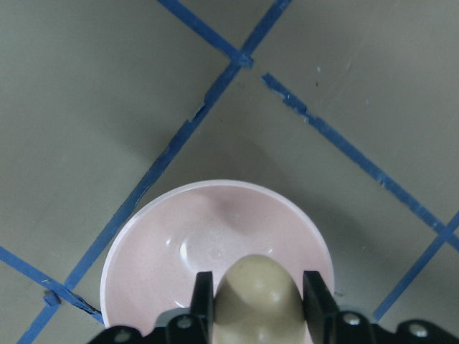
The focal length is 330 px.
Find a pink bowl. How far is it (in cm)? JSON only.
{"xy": [203, 225], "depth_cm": 26.8}
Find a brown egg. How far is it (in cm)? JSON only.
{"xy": [259, 308], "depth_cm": 13.9}
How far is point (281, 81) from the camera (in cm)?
26.8
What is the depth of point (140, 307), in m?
0.24
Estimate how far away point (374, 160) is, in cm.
28.5
